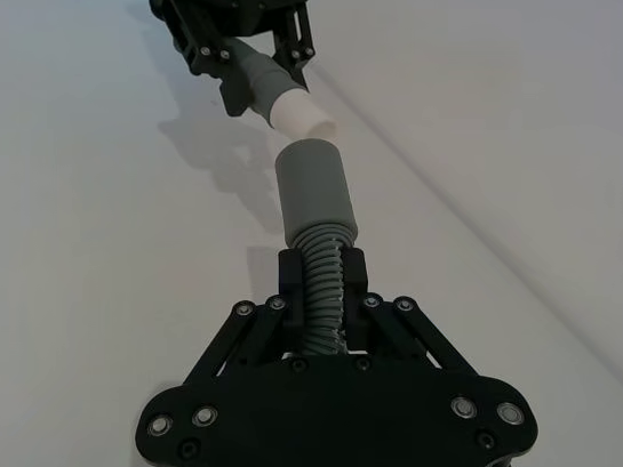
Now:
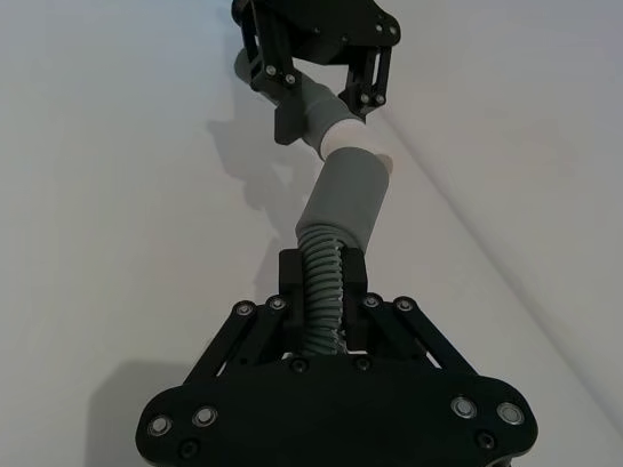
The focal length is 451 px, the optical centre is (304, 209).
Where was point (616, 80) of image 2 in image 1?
[546, 29]
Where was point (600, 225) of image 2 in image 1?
[553, 170]
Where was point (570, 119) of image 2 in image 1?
[510, 73]
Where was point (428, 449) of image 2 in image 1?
on the gripper
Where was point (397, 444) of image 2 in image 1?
on the gripper
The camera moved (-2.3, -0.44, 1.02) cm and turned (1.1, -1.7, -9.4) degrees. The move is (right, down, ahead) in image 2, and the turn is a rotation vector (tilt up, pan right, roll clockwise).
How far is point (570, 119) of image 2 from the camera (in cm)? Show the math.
Same point in image 1: (510, 73)
Lens distortion: small
Corrected for the turn = (510, 73) rotated by (-1.1, 1.7, 9.4) degrees = (544, 117)
Disparity in x = 544 − 570 = -26 px
Pixels from centre = 544 − 304 = 240 px
Depth = (focal length × move right − pixels from centre × move ahead) ÷ disparity = (451 × (-2.3) − 240 × 1.02) ÷ (-26) = (-1037.3 − 244.8) ÷ (-26) = -1282.1 ÷ (-26) = 49.3 cm
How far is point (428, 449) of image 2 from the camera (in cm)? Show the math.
Same point in image 1: it moves with the camera, so can't triangulate
Depth by eye ≈ 10.0 cm
